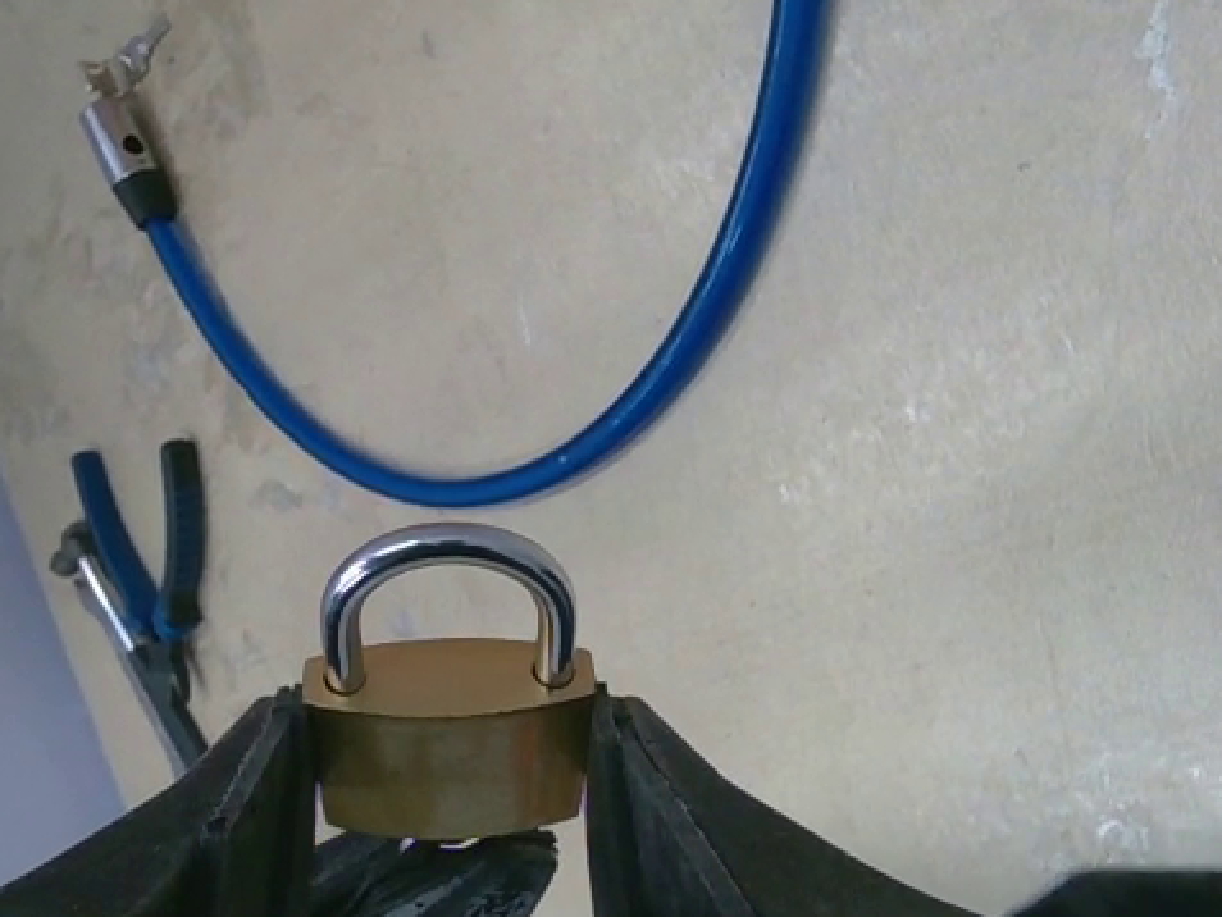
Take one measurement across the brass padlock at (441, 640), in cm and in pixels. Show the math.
True size ≈ 4.3 cm
Edge pixels: (422, 525), (474, 836)
Size in pixels = √((474 - 422)² + (836 - 525)²) = 315 px
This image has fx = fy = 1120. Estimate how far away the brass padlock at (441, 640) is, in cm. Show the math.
Distance from the camera = focal length · true size / size in pixels = 1120 · 4.3 / 315 = 15.3 cm
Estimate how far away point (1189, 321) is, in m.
0.26
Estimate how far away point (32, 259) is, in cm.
64.3
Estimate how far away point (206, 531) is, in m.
0.57
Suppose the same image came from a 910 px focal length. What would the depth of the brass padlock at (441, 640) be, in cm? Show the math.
Distance from the camera = focal length · true size / size in pixels = 910 · 4.3 / 315 = 12.4 cm
